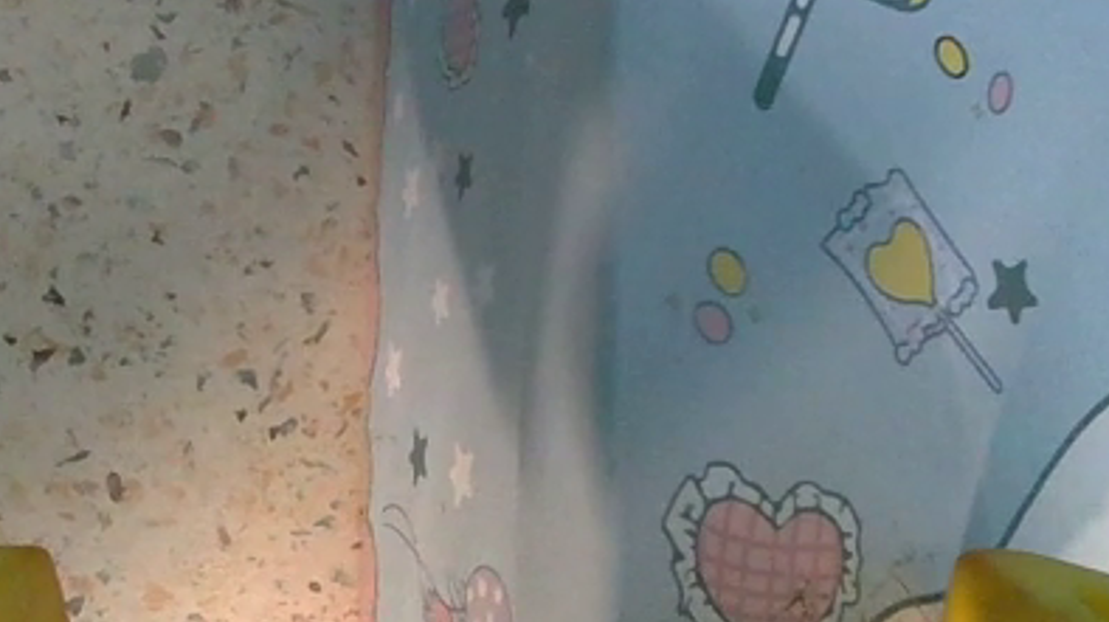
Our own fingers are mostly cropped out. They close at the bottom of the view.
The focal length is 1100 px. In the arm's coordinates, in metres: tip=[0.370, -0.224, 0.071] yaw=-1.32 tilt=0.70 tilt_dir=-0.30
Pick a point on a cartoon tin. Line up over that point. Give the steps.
Cartoon tin: at (761, 240)
Going straight down, the gripper lands at: (496, 612)
Offset right in the image ≈ 0.017 m
Offset up in the image ≈ 0.031 m
Image right, in the arm's axes = (cos(yaw), sin(yaw)) = (cos(-1.32), sin(-1.32)) = (0.248, -0.969)
Image up, in the arm's axes = (-sin(yaw), cos(yaw)) = (0.969, 0.248)
Move = offset right * image right + offset up * image up = 0.017 * (0.248, -0.969) + 0.031 * (0.969, 0.248) = (0.034, -0.009) m
Target = tip + move = (0.370, -0.224) + (0.034, -0.009) = (0.404, -0.233) m
Length of the move = sqrt(0.034^2 + (-0.009)^2) = 0.035 m
Lined up to begin with (within 0.02 m)? 0.035 >= 0.02, so no
